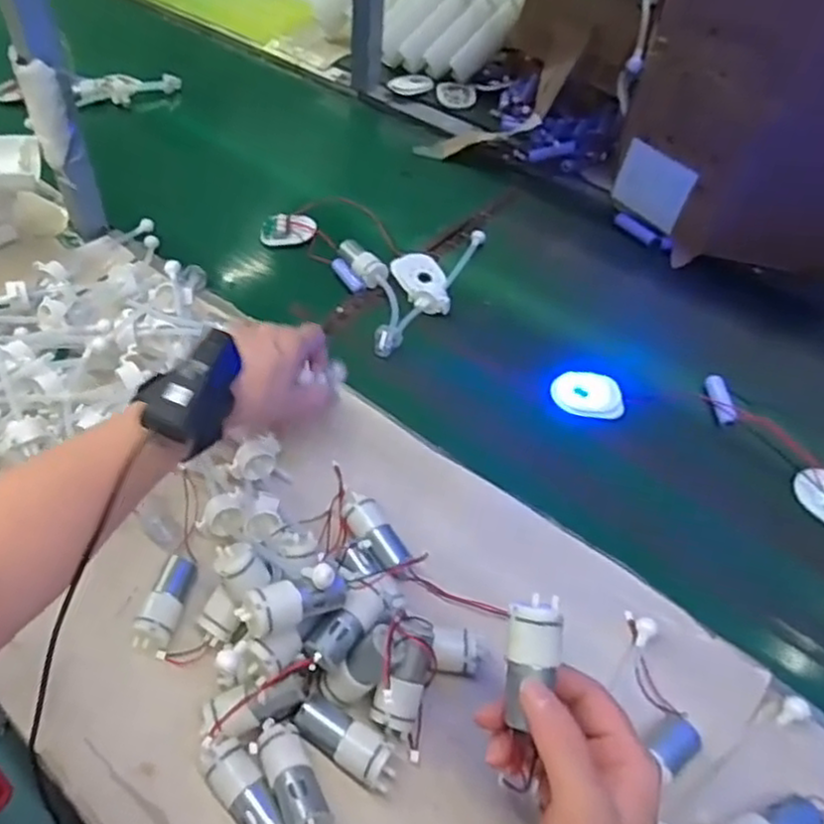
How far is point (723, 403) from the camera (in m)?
0.60
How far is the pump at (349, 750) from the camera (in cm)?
42.2
